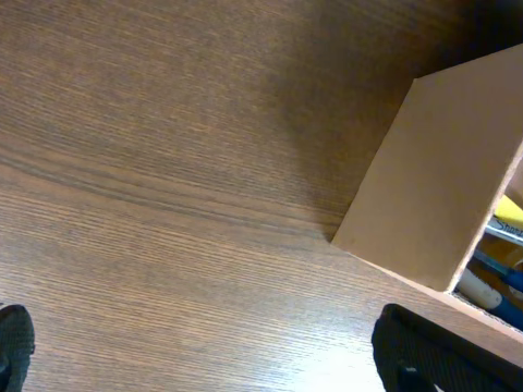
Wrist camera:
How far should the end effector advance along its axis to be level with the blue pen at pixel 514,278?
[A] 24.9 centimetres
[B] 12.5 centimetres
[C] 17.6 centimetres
B
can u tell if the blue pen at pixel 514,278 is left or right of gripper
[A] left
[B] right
B
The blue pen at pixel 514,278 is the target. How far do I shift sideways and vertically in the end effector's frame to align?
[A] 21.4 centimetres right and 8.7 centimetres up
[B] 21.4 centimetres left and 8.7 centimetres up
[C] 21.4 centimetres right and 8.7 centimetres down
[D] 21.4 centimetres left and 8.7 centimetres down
C
